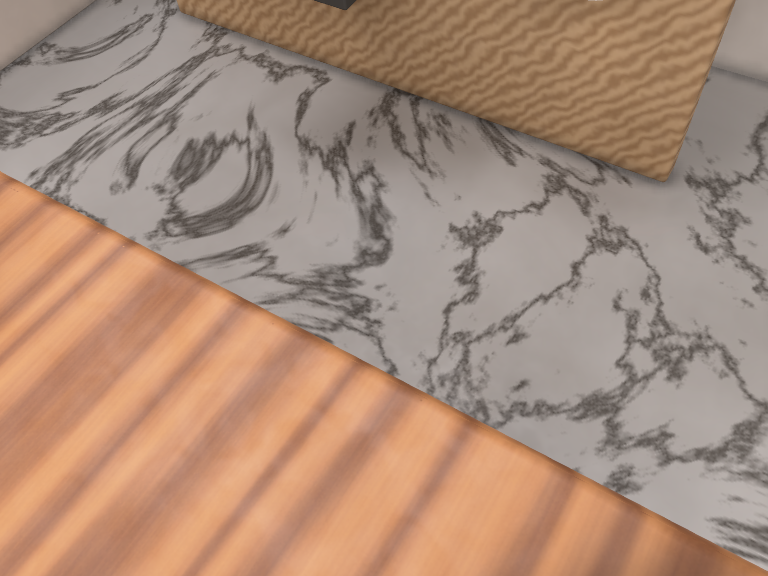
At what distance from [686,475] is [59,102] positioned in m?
1.68

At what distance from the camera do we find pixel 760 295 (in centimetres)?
135.2

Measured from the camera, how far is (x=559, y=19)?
1.37 meters

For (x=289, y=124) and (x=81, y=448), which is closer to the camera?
(x=81, y=448)

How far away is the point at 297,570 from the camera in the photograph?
15.97 inches

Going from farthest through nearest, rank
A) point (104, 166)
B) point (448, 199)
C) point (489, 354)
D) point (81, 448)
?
point (104, 166)
point (448, 199)
point (489, 354)
point (81, 448)

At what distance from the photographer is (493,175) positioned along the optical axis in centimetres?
157.8

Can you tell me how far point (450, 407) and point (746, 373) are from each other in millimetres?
1001

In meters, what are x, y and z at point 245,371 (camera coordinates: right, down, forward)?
(-0.094, 0.057, 0.483)

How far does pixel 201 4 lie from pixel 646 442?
1.58m

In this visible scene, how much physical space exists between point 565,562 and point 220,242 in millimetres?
1235

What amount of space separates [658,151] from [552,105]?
0.792ft

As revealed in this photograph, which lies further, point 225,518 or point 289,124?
point 289,124

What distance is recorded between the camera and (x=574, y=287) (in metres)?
1.39

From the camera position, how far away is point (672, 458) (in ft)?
3.88

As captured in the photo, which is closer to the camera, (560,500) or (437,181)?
(560,500)

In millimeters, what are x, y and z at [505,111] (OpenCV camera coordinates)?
(277, -403, 1622)

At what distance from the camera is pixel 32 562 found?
41.9cm

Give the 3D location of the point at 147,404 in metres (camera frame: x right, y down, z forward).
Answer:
(-0.158, 0.078, 0.474)

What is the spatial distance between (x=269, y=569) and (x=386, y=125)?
4.599 feet

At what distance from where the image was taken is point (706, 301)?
53.26 inches

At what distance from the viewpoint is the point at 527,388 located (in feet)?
4.18

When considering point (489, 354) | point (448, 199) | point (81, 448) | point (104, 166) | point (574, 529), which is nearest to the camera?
point (574, 529)
